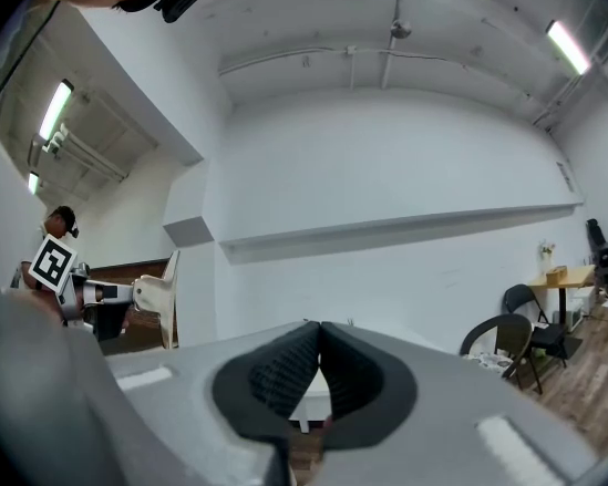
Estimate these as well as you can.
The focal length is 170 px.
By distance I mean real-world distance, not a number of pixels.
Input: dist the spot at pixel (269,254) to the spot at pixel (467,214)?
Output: 1651 mm.
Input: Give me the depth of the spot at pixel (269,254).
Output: 1273 mm.
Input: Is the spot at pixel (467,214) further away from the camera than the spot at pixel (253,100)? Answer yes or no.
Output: No.
